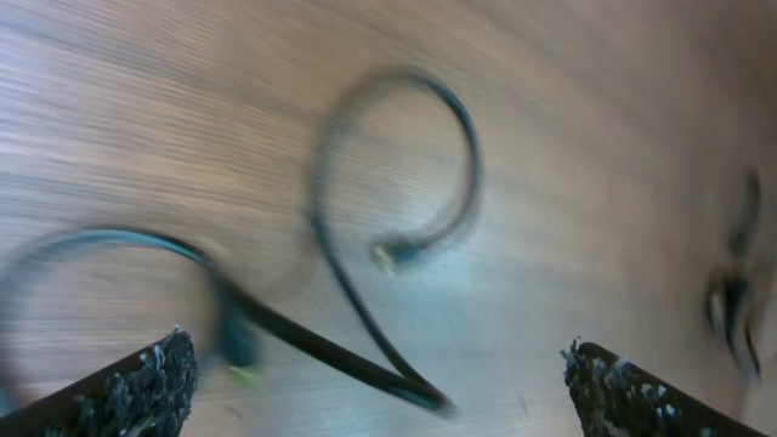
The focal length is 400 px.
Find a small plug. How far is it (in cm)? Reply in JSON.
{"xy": [397, 250], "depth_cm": 24.3}
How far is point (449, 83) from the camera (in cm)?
24.8
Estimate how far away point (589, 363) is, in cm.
8.8
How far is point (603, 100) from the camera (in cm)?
34.0
